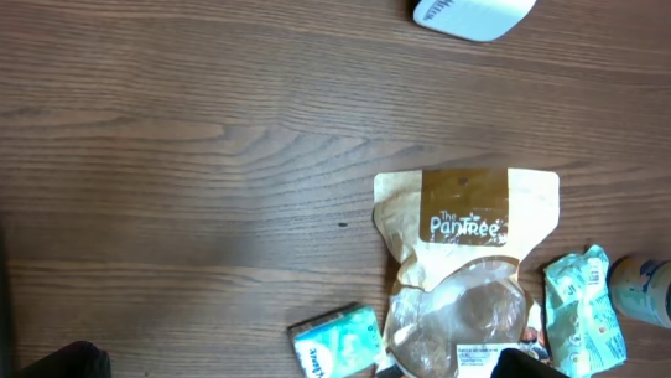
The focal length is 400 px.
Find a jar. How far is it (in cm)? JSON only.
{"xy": [654, 291], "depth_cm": 38.2}
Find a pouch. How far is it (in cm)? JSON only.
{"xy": [468, 291], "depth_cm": 35.0}
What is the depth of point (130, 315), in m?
0.34
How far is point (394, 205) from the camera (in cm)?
36.4
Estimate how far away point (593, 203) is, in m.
0.42
